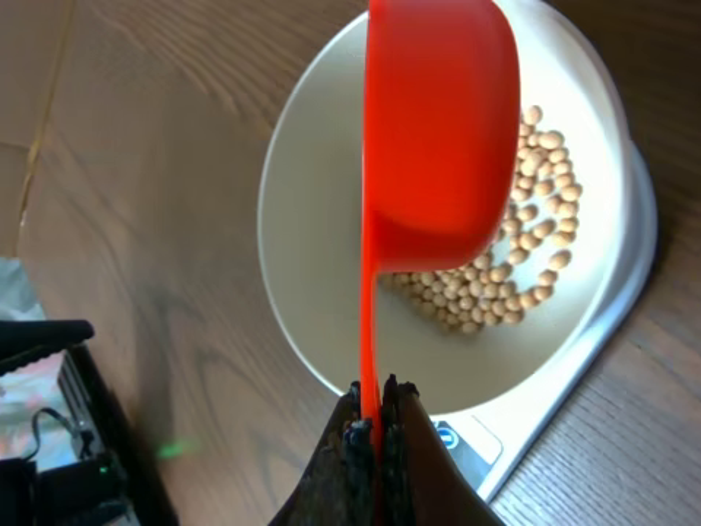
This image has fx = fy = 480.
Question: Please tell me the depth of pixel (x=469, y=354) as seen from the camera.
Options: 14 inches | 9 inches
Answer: 9 inches

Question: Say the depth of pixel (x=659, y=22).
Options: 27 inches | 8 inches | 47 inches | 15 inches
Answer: 8 inches

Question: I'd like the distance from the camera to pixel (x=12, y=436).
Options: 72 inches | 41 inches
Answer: 41 inches

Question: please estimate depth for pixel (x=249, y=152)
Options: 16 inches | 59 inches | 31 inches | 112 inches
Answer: 16 inches

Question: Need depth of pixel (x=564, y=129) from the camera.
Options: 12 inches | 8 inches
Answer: 8 inches

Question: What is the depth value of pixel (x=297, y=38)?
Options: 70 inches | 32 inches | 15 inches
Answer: 15 inches

